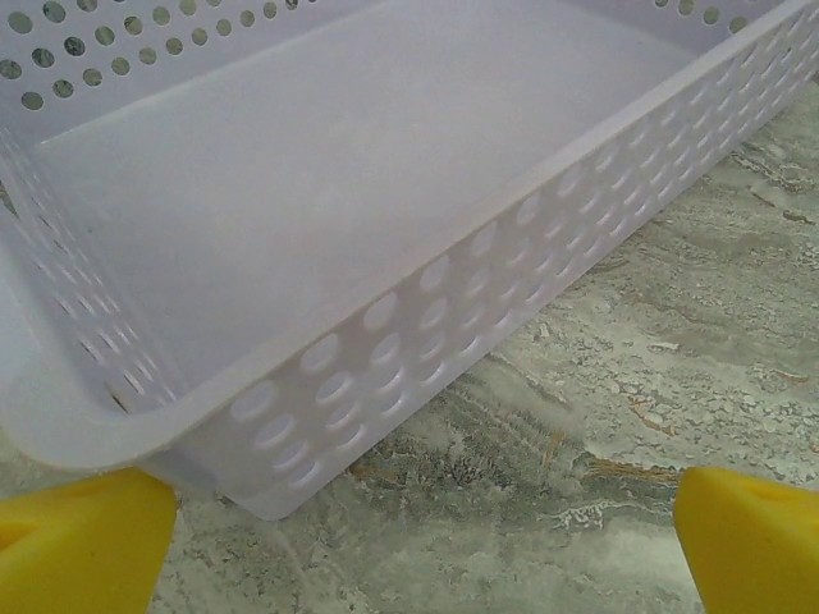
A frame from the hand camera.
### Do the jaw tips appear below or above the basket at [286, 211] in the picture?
below

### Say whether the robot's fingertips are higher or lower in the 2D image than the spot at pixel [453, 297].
lower

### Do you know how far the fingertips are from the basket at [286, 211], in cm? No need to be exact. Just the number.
16

